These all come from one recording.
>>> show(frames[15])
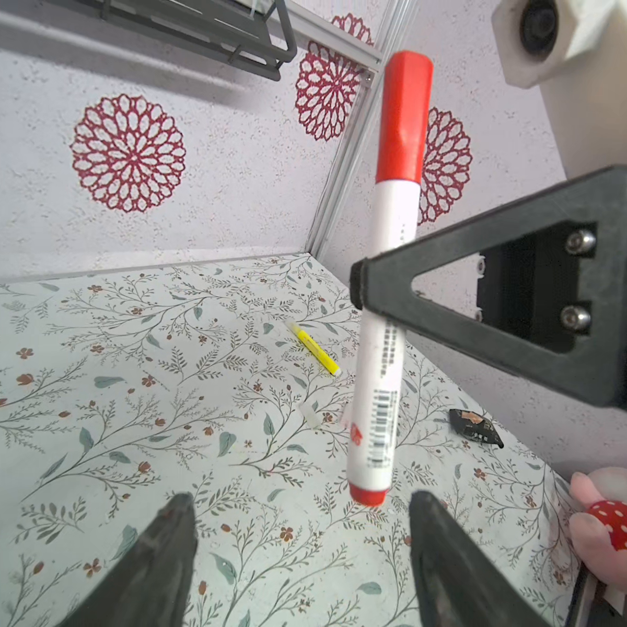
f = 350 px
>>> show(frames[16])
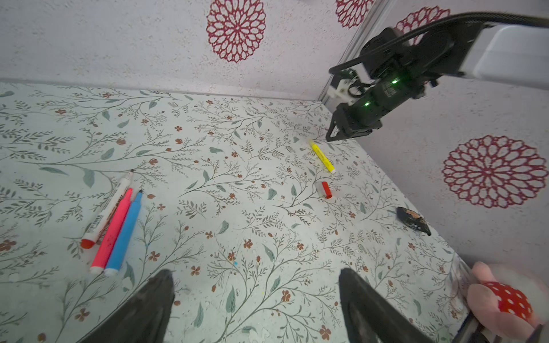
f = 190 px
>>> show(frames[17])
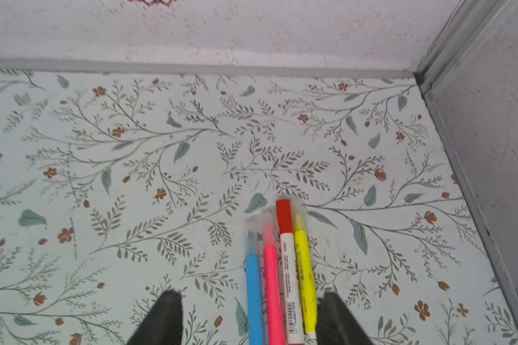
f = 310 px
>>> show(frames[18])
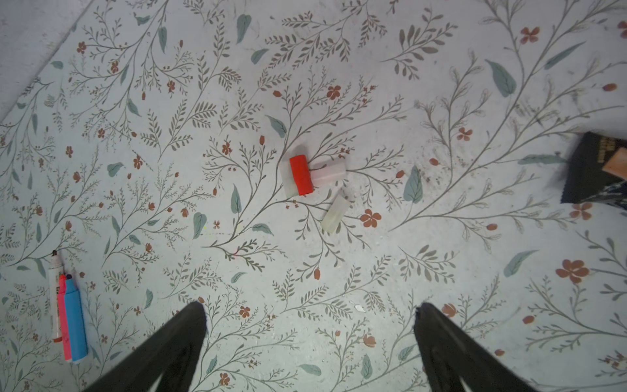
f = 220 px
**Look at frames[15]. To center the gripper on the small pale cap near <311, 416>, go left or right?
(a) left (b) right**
(b)

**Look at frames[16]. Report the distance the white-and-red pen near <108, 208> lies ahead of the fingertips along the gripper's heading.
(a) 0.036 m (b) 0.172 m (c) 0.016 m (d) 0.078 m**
(b)

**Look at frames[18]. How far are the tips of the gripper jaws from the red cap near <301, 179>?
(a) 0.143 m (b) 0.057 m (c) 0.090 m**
(a)

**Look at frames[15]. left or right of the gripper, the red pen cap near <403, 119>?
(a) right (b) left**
(a)

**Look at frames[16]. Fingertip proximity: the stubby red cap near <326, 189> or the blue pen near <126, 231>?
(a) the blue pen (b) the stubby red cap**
(a)

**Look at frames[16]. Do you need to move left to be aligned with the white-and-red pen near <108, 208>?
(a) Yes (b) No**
(a)

